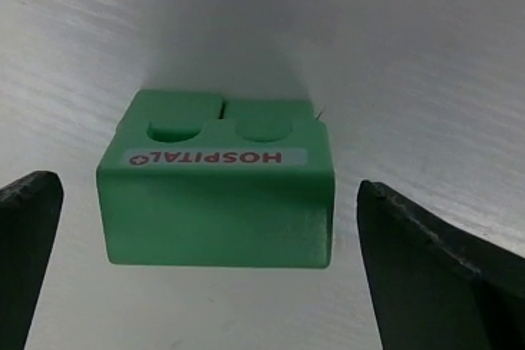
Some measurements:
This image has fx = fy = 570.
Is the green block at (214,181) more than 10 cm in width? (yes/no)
No.

